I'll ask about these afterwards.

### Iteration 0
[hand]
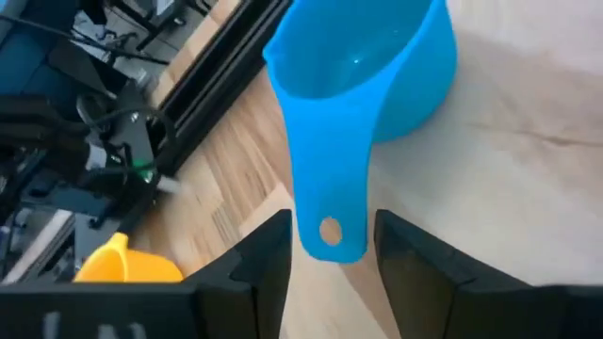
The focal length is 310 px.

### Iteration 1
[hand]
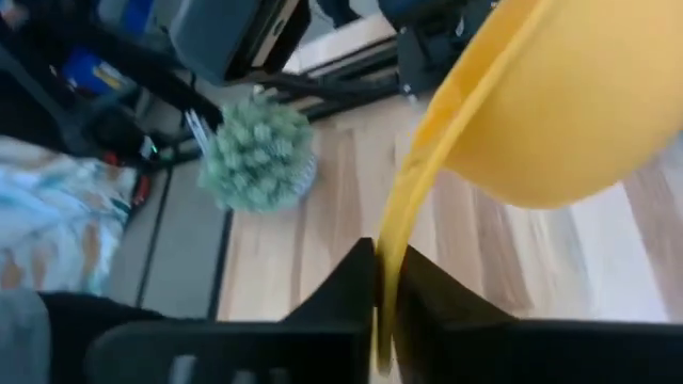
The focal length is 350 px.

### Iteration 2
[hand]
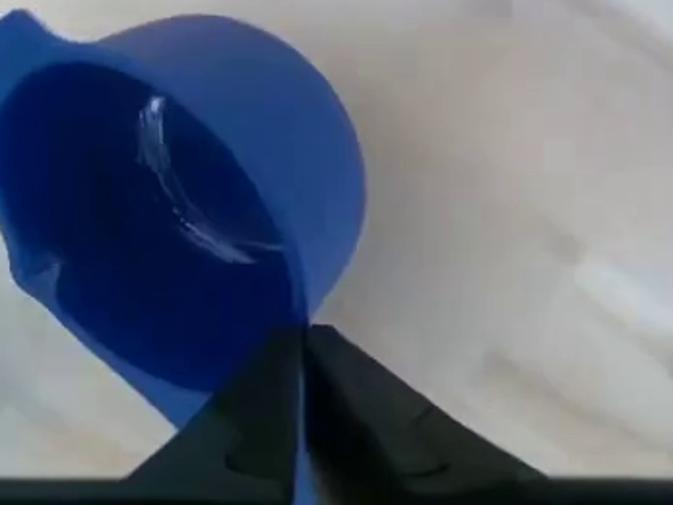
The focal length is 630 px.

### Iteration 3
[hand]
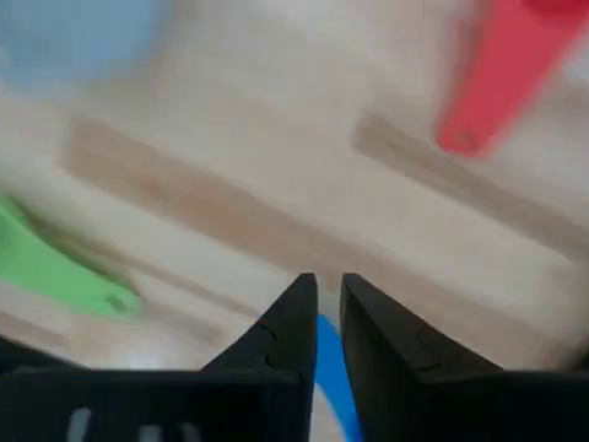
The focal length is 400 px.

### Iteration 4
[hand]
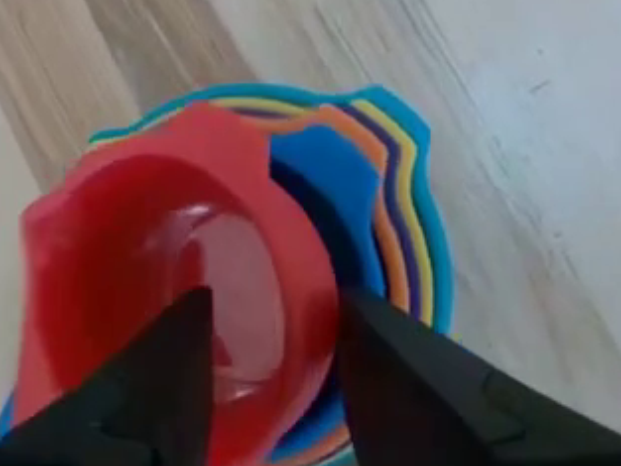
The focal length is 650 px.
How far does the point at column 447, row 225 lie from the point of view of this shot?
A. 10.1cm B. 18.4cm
B.
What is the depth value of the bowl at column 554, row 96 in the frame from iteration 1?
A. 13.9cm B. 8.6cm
B.
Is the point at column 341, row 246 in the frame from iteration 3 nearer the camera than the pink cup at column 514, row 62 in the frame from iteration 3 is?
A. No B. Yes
A.
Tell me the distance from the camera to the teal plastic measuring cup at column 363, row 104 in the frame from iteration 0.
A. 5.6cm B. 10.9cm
B.
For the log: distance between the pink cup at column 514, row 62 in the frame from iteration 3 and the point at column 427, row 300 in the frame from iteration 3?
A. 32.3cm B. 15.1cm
B.
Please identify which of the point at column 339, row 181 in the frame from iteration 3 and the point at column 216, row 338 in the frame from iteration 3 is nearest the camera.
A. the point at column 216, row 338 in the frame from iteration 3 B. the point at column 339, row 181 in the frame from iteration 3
B.
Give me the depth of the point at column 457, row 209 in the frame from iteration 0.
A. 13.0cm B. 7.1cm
A.
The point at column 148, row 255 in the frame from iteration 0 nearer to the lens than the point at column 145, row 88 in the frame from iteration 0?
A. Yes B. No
A.
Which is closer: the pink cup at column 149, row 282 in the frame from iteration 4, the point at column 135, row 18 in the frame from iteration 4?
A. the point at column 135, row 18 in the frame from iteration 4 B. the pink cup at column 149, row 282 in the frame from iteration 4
B.
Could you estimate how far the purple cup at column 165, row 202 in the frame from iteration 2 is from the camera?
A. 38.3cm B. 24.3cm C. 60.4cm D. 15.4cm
D.
